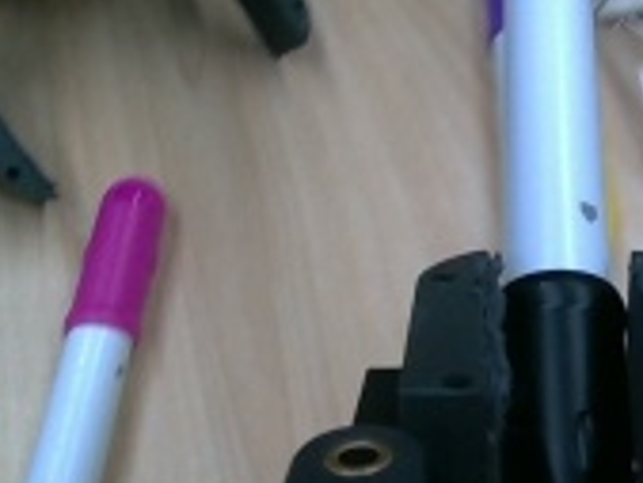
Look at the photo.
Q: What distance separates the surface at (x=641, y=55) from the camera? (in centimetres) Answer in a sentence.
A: From the viewpoint of this photo, the surface at (x=641, y=55) is 27.6 cm away.
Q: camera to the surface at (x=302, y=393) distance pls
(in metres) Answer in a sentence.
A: Looking through the camera, the surface at (x=302, y=393) is about 0.211 m away.
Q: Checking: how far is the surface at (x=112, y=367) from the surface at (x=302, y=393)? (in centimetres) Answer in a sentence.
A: The real-world distance between the surface at (x=112, y=367) and the surface at (x=302, y=393) is approximately 4.4 cm.
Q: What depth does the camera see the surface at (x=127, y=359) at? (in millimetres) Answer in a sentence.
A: The surface at (x=127, y=359) appears at a camera distance of 208 mm.
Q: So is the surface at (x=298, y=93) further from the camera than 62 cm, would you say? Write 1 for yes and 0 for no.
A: 0
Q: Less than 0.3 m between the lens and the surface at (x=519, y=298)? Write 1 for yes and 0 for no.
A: 1
